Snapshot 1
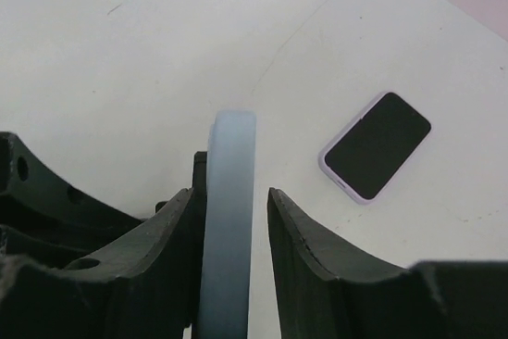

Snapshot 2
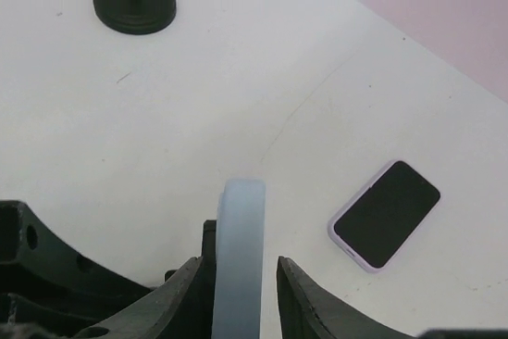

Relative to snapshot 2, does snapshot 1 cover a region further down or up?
Down.
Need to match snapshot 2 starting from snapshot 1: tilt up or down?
Up.
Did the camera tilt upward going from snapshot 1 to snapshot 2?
Yes.
